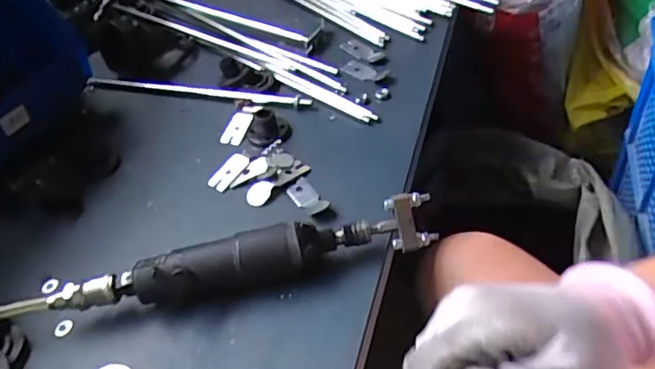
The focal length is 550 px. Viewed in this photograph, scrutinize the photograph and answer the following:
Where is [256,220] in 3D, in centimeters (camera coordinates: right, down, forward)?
(-6.3, 3.1, 48.2)

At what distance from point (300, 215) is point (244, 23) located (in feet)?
1.11

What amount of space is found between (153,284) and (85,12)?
0.53m

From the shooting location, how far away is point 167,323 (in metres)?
0.41

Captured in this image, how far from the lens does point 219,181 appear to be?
51.6 centimetres

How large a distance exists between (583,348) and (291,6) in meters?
0.67

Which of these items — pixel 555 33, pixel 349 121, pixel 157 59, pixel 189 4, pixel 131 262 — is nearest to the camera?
pixel 131 262

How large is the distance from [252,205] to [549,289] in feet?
0.95

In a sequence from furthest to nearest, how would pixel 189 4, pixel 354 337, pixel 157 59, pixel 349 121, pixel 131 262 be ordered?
pixel 189 4, pixel 157 59, pixel 349 121, pixel 131 262, pixel 354 337

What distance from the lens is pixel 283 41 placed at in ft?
2.25

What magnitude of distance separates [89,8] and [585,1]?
2.472 ft

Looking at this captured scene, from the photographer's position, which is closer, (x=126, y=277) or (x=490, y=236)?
(x=126, y=277)

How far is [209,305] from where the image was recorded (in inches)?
15.81

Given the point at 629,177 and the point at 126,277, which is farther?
the point at 629,177

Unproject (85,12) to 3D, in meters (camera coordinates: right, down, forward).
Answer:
(-0.338, -0.239, 0.761)

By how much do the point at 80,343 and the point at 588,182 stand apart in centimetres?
66.0

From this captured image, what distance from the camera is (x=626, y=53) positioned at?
894mm

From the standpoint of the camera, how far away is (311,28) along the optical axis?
0.75 meters

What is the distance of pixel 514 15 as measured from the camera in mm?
844

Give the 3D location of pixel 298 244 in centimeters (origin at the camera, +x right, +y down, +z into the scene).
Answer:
(-2.1, 4.4, 40.0)

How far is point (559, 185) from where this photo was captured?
760mm

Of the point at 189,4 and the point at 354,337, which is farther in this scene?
the point at 189,4

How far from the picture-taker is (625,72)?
90.9 centimetres
